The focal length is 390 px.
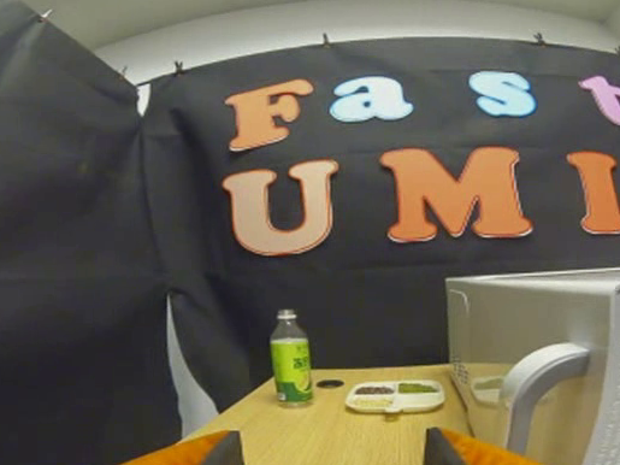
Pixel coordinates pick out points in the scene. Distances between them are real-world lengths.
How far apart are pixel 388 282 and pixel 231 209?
0.527 m

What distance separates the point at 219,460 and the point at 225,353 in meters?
1.076

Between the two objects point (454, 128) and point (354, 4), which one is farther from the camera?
point (354, 4)

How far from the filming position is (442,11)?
1.484 meters

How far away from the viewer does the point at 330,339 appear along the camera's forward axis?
1.025m

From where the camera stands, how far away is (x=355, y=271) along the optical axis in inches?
40.65

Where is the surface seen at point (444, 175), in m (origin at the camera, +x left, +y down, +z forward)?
(-0.375, -0.192, 1.028)

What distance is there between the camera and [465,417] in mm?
469

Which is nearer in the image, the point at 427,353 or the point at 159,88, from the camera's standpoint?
the point at 427,353

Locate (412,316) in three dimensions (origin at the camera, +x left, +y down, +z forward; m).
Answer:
(-0.276, 0.251, 0.983)

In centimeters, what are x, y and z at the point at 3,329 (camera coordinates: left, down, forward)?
(61.6, 18.5, 56.1)

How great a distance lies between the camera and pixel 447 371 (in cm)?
76.9

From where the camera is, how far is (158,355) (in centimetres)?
103.2

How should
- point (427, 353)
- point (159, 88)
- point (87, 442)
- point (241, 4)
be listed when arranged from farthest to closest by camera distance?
point (241, 4) → point (159, 88) → point (427, 353) → point (87, 442)

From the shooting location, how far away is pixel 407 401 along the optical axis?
55.5 centimetres

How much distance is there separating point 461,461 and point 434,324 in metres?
0.937

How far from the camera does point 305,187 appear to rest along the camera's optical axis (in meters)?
1.103

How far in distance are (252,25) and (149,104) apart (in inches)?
32.93

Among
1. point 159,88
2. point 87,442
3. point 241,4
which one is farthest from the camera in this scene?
point 241,4

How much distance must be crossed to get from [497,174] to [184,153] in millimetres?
1009

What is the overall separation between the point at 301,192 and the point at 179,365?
715 mm

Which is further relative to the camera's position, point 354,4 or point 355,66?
point 354,4

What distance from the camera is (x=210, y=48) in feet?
5.694
